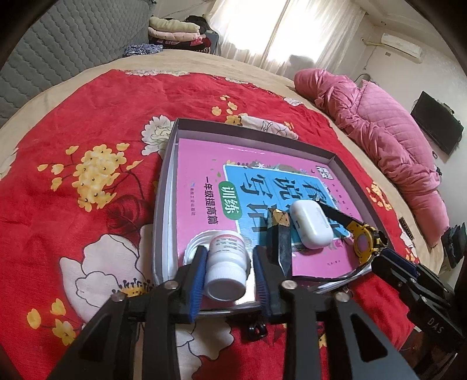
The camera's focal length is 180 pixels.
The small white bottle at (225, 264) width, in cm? Approximately 3 cm.
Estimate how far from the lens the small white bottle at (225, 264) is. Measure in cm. Approximately 10 cm.
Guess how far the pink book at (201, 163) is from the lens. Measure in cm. Approximately 21 cm.
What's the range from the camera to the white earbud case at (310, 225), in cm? Approximately 17 cm.
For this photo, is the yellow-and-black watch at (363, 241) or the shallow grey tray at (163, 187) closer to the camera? The shallow grey tray.
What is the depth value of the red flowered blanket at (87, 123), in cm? Approximately 19 cm.
